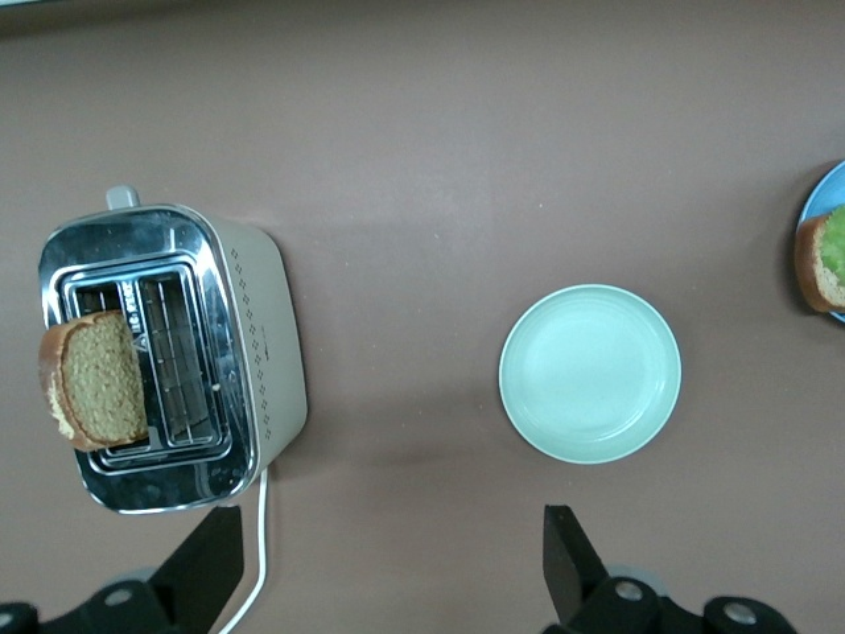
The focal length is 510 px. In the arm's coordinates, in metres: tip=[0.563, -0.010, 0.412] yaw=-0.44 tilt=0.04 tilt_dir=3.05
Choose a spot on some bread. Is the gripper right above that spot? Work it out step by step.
Bread: pixel (89, 370)
Where the gripper would land: (433, 339)
Gap right in the image ≈ -0.255 m
Gap up in the image ≈ 0.008 m (measured parallel to the ground, though from here the point appears below the landing spot)
Image right, in the arm's axes = (cos(yaw), sin(yaw)) = (cos(-0.44), sin(-0.44)) = (0.905, -0.426)
Image up, in the arm's axes = (-sin(yaw), cos(yaw)) = (0.426, 0.905)
Move = gap right × image right + gap up × image up = -0.255 × (0.905, -0.426) + 0.008 × (0.426, 0.905) = (-0.227, 0.116) m
Target = tip + move = (0.563, -0.010) + (-0.227, 0.116) = (0.336, 0.106) m
Length of the move = √((-0.227)² + 0.116²) = 0.255 m
Lined up (within 0.02 m)? 0.255 ≥ 0.02, so no
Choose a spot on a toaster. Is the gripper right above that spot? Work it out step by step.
Toaster: pixel (198, 283)
Where the gripper would land: (433, 339)
Gap right in the image ≈ -0.179 m
Gap up in the image ≈ 0.072 m
Image right, in the arm's axes = (cos(yaw), sin(yaw)) = (cos(-0.44), sin(-0.44)) = (0.905, -0.426)
Image up, in the arm's axes = (-sin(yaw), cos(yaw)) = (0.426, 0.905)
Move = gap right × image right + gap up × image up = -0.179 × (0.905, -0.426) + 0.072 × (0.426, 0.905) = (-0.131, 0.141) m
Target = tip + move = (0.563, -0.010) + (-0.131, 0.141) = (0.432, 0.131) m
Length of the move = √((-0.131)² + 0.141²) = 0.192 m
Lined up (within 0.02 m)? 0.192 ≥ 0.02, so no
